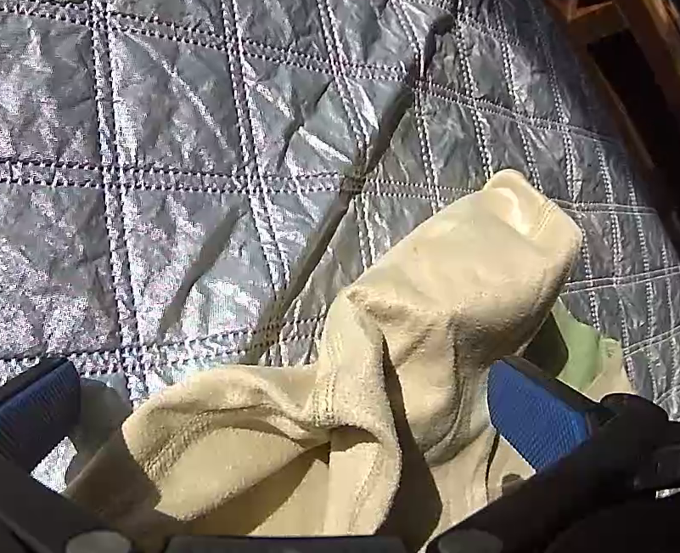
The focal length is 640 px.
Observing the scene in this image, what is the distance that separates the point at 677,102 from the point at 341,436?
2.907 ft

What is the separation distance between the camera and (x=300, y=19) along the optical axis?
22.9cm

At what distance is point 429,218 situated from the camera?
24.2cm

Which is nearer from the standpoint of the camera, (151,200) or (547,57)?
(151,200)

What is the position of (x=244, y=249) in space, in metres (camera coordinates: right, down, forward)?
(-0.029, -0.008, 0.194)

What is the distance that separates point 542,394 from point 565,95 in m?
0.318

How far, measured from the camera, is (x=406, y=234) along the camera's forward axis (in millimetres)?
251

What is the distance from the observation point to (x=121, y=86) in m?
0.171

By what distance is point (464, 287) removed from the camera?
0.677 ft

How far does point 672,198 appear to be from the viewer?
1.000 meters

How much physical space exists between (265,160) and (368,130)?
0.056m

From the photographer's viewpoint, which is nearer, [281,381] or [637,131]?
[281,381]

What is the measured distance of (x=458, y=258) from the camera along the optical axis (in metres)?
0.216

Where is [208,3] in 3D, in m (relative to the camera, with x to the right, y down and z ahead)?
(-0.044, -0.093, 0.199)

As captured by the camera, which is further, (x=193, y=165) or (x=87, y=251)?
(x=193, y=165)

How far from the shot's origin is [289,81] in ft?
0.719

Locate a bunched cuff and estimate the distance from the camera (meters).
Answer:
[465, 291], 0.205 meters

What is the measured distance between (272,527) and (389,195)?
133mm
